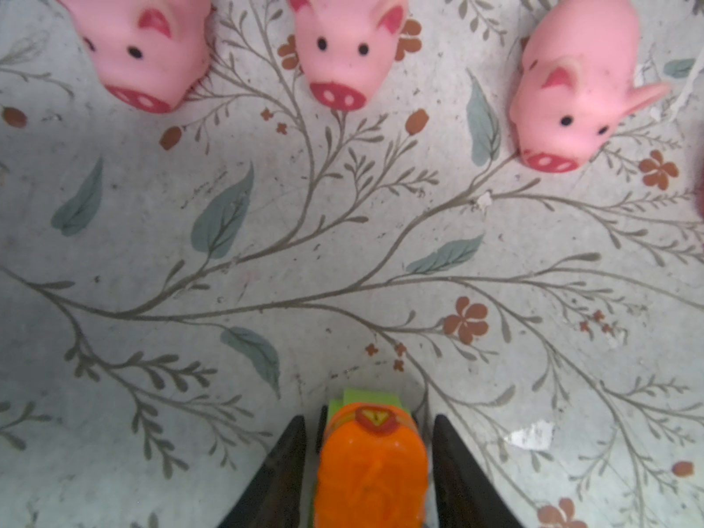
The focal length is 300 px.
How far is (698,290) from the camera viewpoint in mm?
100

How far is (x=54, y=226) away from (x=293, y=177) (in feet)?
0.256

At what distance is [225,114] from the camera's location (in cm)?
10.3

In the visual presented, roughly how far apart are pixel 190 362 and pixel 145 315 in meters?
0.021

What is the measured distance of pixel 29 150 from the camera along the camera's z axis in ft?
0.336

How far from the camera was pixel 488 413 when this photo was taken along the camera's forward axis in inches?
3.91

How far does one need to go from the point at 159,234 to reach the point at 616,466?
17.3 cm

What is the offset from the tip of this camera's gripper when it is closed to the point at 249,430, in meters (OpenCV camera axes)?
(-0.038, 0.000, 0.006)

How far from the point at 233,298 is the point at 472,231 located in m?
0.084

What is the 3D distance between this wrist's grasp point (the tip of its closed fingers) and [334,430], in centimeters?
3.1

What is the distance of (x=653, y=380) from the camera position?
9.9 cm

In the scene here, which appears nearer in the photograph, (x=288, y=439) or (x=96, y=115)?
(x=288, y=439)

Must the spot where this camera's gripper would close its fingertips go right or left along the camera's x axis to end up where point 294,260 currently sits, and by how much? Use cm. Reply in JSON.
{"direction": "left", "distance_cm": 2.4}

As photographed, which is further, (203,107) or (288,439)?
(203,107)

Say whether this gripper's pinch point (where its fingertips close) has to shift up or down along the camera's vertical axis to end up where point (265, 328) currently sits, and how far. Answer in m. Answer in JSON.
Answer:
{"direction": "up", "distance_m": 0.031}

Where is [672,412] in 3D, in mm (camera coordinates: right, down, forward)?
(115, 50, 99)

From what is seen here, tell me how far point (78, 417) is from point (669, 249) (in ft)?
0.685

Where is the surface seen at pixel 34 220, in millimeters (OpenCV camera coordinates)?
(-102, -13, 102)

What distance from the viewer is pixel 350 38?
7.9cm

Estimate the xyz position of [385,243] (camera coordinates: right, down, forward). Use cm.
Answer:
(1.2, -0.7, 10.1)

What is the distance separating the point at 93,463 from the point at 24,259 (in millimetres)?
65

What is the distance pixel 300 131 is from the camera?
4.03 inches

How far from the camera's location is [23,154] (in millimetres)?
103

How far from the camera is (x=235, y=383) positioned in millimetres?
100
